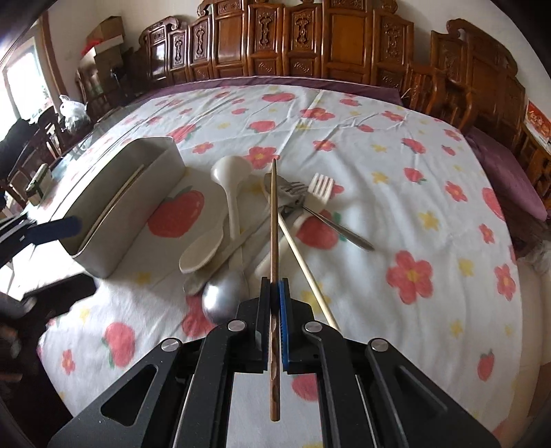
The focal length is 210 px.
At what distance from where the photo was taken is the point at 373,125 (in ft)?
1.10

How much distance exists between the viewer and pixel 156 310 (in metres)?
0.17

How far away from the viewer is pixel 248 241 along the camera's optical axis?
208mm

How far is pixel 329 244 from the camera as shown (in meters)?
0.20

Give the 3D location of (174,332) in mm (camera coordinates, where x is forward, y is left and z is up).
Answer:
(158, 88, -89)

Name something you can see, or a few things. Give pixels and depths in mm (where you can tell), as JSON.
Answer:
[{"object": "metal spoon", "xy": [222, 300], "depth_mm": 161}, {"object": "brown wooden chopstick", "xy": [274, 221]}, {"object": "purple cushion", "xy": [506, 176]}, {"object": "pale chopstick", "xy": [303, 262], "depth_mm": 179}, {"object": "grey rectangular bin", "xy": [114, 203]}]

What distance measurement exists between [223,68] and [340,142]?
4.098 feet

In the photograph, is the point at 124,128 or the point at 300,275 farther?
the point at 124,128

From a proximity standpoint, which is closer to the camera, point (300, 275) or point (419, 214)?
point (300, 275)

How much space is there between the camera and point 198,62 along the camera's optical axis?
104.1 cm

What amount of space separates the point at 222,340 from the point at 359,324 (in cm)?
12.7

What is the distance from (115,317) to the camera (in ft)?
0.54

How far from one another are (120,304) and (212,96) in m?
0.56

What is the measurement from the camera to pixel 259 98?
1.450 feet

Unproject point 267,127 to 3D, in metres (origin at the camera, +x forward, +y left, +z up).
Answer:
(0.343, 0.013, 0.185)

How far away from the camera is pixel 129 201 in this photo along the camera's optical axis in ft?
0.66

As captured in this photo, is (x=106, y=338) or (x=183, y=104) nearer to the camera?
(x=106, y=338)

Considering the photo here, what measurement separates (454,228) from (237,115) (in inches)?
16.97
